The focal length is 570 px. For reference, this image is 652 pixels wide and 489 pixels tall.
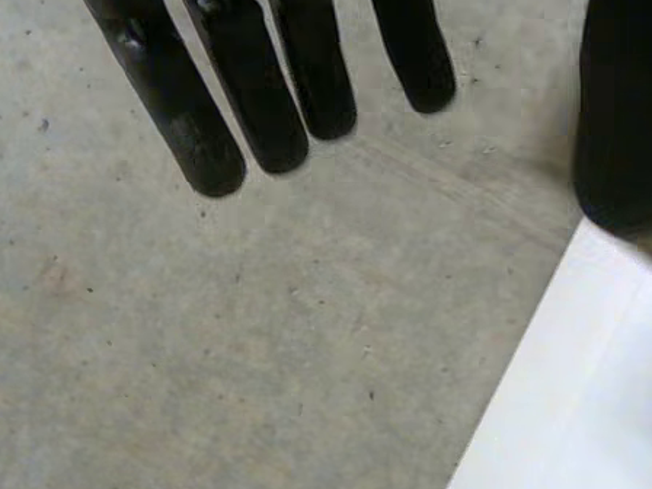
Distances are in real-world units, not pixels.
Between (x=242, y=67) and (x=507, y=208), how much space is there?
0.45 metres

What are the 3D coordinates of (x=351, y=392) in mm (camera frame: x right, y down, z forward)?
(24, 135, 534)

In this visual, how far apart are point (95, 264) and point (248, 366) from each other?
0.555 feet

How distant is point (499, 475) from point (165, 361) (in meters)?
0.31

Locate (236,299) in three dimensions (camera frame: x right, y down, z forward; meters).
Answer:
(-0.081, 0.050, 0.541)

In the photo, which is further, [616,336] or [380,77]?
[380,77]

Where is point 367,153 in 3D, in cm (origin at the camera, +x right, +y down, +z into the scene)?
(4.0, -8.6, 53.7)

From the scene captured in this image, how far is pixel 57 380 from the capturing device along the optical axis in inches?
21.62

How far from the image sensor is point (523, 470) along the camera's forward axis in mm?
383

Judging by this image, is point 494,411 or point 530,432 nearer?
point 530,432

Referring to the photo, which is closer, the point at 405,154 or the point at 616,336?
the point at 616,336

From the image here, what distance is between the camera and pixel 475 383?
1.731ft

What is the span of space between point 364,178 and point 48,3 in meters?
0.34

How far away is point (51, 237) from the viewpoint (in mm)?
552

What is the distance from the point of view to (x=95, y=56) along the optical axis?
553 mm

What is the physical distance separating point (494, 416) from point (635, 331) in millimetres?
199

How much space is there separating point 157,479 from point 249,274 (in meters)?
0.20

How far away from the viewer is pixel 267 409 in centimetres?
53.8

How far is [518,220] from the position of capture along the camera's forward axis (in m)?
0.53

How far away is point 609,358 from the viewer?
33.7 cm

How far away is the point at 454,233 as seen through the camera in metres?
0.53
